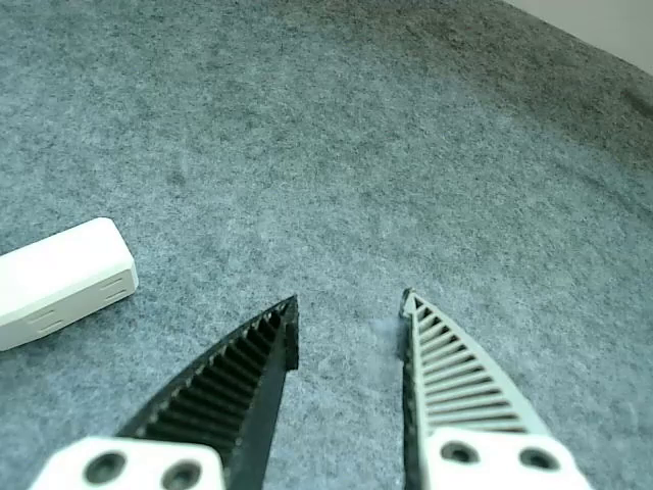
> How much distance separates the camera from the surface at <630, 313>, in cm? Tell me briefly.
Estimated at 23.7 centimeters.
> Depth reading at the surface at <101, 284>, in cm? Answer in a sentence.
I'd estimate 14.7 centimeters.
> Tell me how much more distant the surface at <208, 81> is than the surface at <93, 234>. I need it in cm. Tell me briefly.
Just about 7.2 centimeters.
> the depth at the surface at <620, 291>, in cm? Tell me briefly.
Looks like 24.2 centimeters.
